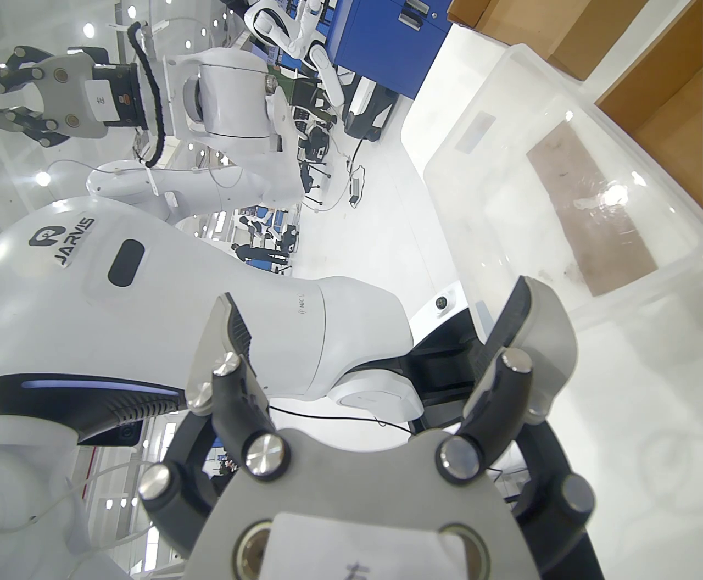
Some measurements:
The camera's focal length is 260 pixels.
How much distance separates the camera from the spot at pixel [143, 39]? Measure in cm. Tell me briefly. About 21.8cm from the camera.
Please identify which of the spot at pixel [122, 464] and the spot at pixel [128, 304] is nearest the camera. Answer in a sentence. The spot at pixel [128, 304] is closer.
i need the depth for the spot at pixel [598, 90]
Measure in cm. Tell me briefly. 28.8cm.
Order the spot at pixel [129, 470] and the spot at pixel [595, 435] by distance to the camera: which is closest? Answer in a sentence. It looks like the spot at pixel [595, 435] is nearer.
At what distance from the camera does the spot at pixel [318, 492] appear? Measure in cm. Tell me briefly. 5.4cm.
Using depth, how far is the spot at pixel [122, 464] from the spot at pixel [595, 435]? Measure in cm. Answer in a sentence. My estimate is 481.9cm.
